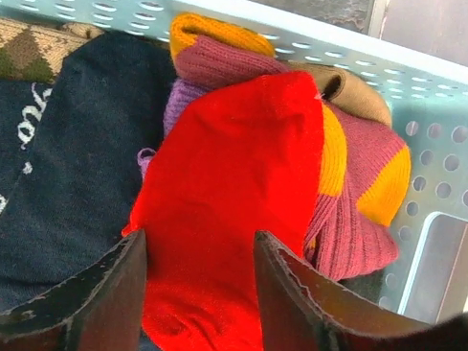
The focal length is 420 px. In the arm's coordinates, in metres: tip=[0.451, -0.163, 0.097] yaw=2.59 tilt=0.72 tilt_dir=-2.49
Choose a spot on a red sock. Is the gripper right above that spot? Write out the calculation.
Red sock: pixel (231, 185)
Going straight down, the gripper lands at: (200, 238)
Offset right in the picture ~ 0.009 m
Offset up in the picture ~ 0.021 m
Picture right, in the arm's axes = (cos(yaw), sin(yaw)) = (cos(2.59), sin(2.59)) = (-0.852, 0.524)
Picture up, in the arm's axes = (-sin(yaw), cos(yaw)) = (-0.524, -0.852)
Move = offset right * picture right + offset up * picture up = 0.009 * (-0.852, 0.524) + 0.021 * (-0.524, -0.852) = (-0.019, -0.013) m
Goal = tip + move = (0.451, -0.163) + (-0.019, -0.013) = (0.432, -0.176) m
Distance to move = sqrt((-0.019)**2 + (-0.013)**2) = 0.023 m
Lined up (within 0.02 m)? 0.023 >= 0.02, so no
